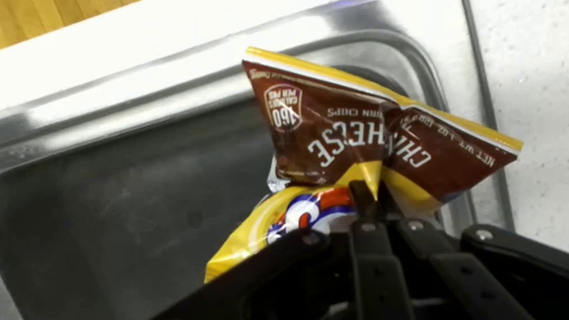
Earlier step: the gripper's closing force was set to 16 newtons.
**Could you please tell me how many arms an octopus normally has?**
An octopus normally has eight arms.

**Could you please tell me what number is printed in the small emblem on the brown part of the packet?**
The number printed in the small emblem is 160.

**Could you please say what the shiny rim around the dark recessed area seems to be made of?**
The shiny rim seems to be made of metal.

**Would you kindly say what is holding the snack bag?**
The snack bag is held between the black fingers of the gripper.

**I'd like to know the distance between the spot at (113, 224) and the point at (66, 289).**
about 7.9cm

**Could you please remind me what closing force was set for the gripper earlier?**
The gripper's closing force was set to 16 newtons.

